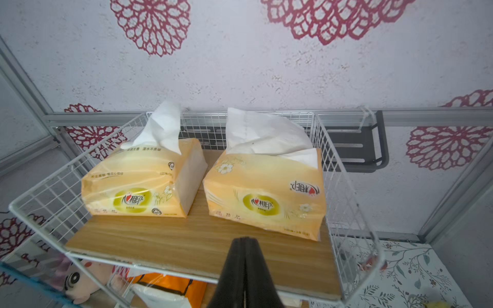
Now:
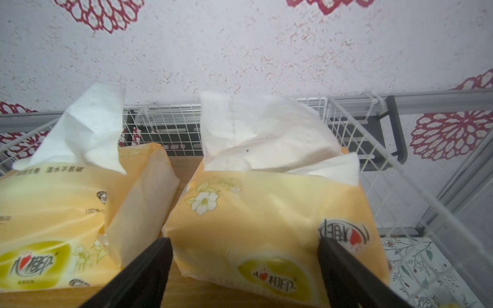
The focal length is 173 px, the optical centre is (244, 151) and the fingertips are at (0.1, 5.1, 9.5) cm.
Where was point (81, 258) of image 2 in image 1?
[158, 198]
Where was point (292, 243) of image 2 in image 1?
[273, 189]
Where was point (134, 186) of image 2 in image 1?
[185, 162]
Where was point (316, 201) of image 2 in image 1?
[290, 171]
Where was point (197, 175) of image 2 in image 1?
[222, 156]
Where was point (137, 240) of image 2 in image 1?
[186, 192]
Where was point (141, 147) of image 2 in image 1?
[188, 140]
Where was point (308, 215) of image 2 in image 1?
[284, 177]
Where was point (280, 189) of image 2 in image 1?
[269, 163]
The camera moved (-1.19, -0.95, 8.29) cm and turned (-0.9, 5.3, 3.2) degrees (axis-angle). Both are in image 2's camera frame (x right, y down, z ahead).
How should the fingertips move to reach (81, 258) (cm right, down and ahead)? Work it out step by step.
Same point in image 1: (158, 198)
Lens distortion: small
Without the rotation = (158, 198) rotated by (0.9, -5.3, -3.2) degrees = (140, 203)
Shift in x = 140 - 81 = 59 px
Pixels from centre = 140 - 244 = -104 px
Depth = (focal length · move right - pixels from centre · move ahead) / shift = (173 · (-1.19) - (-104) · 8.29) / 59 = (-205.87 - (-862.16)) / 59 = 656.29 / 59 = 11.1 cm
Right of the camera ≈ -10.5 cm
Down from the camera ≈ 6.5 cm
From the fingertips = (right, down, depth) - fingertips = (-10.5, 6.5, 11.1) - (0.1, 5.1, 9.5) = (-10.6, 1.4, 1.6) cm
Between the fingers? no
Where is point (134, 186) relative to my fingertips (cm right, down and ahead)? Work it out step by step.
Same point in image 1: (185, 162)
Lens distortion: small
Without the rotation = (185, 162) rotated by (0.9, -5.3, -3.2) degrees = (167, 163)
Shift in x = 167 - 134 = 33 px
Pixels from centre = 167 - 244 = -77 px
Depth = (focal length · move right - pixels from centre · move ahead) / shift = (173 · (-1.19) - (-77) · 8.29) / 33 = (-205.87 - (-638.33)) / 33 = 432.46 / 33 = 13.1 cm
Right of the camera ≈ -8.3 cm
Down from the camera ≈ 2.5 cm
From the fingertips = (right, down, depth) - fingertips = (-8.3, 2.5, 13.1) - (0.1, 5.1, 9.5) = (-8.4, -2.6, 3.6) cm
Between the fingers? no
